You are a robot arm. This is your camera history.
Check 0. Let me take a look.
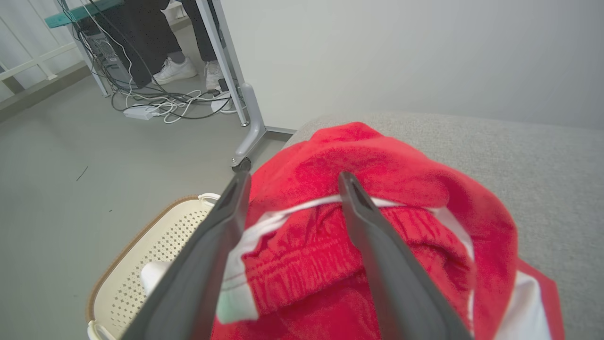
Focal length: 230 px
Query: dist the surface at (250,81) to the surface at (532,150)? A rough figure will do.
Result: 0.72 m
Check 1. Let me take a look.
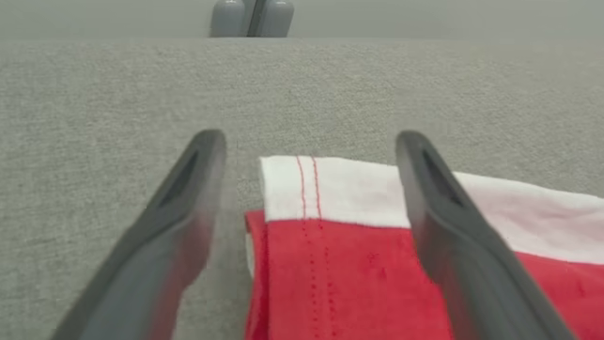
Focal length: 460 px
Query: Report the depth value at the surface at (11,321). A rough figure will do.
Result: 0.14 m
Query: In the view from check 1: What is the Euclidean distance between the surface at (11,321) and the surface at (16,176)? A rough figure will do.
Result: 0.06 m
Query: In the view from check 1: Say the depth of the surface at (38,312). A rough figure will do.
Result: 0.14 m
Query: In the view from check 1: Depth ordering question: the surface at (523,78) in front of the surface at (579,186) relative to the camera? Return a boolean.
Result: False
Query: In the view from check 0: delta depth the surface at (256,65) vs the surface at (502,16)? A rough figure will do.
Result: 0.32 m
